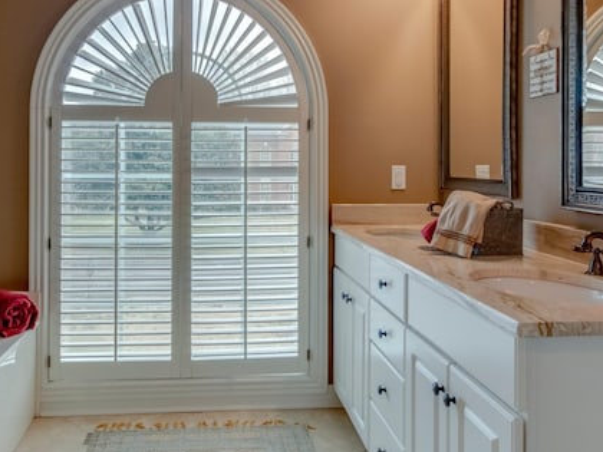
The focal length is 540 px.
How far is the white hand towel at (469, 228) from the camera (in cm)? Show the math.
Edges: (475, 192), (448, 253)
Physical span ≈ 22.8 cm
Apparent span = √((475 − 448)² + (253 − 192)²) = 67 px
Distance = focal length × physical span / apparent span = 540 × 22.8 / 67 = 183.8 cm
